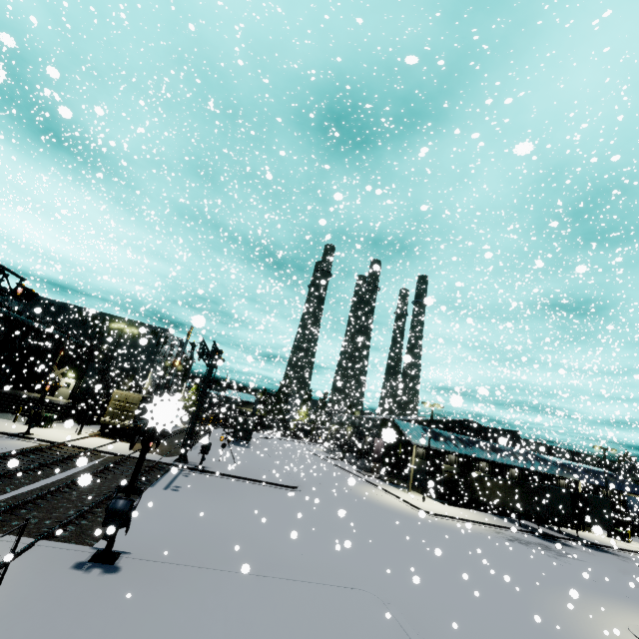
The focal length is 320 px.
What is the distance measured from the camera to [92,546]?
34.1 feet

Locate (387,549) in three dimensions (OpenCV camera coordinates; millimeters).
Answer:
(3555, 11964, 16609)

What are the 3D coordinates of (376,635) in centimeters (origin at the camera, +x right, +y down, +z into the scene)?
(156, 858, 867)

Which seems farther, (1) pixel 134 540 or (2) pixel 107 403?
(2) pixel 107 403

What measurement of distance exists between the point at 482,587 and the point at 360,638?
9.46 m

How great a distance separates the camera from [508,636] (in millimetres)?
10703

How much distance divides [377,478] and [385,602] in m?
35.0

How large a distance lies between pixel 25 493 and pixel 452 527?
1071 inches

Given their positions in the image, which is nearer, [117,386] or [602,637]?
[602,637]

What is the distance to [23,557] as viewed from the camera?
28.2 ft

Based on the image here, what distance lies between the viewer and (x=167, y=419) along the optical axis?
133cm

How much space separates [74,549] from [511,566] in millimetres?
21797

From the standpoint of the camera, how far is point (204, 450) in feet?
82.8

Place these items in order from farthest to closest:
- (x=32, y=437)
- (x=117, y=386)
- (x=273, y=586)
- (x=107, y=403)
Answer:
1. (x=117, y=386)
2. (x=107, y=403)
3. (x=32, y=437)
4. (x=273, y=586)

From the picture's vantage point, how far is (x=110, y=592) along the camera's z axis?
26.2 ft

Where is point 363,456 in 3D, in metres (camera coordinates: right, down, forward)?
(6.87, 21.24, 49.44)

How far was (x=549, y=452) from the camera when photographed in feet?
195

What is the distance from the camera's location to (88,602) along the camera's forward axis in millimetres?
7449

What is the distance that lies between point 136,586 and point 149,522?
18.2ft

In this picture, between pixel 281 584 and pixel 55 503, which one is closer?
pixel 281 584

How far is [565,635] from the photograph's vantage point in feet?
38.3

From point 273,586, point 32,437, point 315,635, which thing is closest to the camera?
point 315,635

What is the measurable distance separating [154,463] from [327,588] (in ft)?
55.0
